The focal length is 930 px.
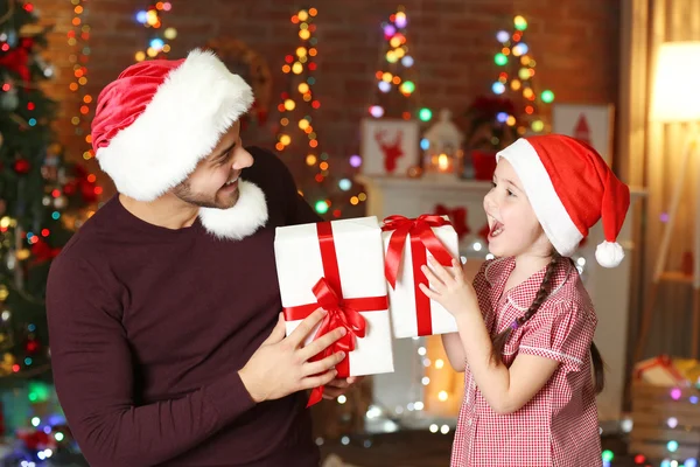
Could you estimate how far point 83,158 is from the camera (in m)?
4.96

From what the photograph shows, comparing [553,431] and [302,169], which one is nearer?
[553,431]

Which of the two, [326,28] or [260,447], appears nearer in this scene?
[260,447]

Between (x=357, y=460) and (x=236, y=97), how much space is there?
2.50 meters

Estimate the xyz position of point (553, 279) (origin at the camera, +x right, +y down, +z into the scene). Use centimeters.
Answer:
(39, 9, 179)

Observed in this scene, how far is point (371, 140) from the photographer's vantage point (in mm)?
4570

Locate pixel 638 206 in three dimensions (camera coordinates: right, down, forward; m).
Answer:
(1.53, -0.14, 4.89)

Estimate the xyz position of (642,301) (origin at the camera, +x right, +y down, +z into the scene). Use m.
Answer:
(1.58, 0.37, 5.00)

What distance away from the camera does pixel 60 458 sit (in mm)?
3775

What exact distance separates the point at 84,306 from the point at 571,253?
0.93 meters

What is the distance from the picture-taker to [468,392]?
6.11 ft

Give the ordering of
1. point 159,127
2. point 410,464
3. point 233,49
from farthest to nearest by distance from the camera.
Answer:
point 233,49, point 410,464, point 159,127

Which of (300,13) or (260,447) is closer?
(260,447)

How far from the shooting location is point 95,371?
1.72 meters

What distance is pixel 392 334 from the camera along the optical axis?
1769 mm

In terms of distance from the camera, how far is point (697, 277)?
452 cm

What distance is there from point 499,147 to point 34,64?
216 centimetres

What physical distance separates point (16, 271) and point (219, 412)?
246 cm

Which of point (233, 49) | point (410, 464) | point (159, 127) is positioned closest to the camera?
point (159, 127)

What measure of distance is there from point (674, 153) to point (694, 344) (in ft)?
3.31

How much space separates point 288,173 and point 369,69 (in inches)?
118

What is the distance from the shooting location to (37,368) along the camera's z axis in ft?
12.8

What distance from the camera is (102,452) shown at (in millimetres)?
1713
